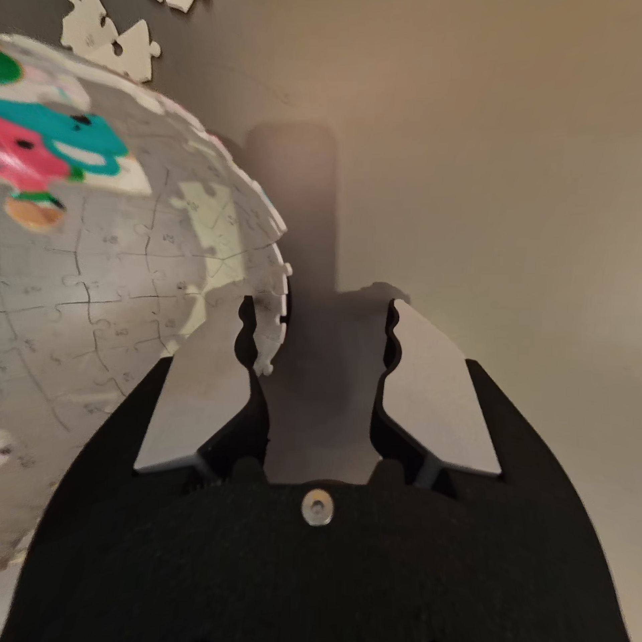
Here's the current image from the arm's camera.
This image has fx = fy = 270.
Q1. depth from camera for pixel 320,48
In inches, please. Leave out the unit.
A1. 5.3

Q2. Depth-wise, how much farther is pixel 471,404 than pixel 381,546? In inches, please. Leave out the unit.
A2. 1.1

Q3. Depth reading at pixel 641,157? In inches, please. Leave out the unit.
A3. 4.9

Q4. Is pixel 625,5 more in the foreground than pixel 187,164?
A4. No

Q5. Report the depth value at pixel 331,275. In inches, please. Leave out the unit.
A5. 5.9

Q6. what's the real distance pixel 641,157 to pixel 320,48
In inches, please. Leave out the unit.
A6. 6.3

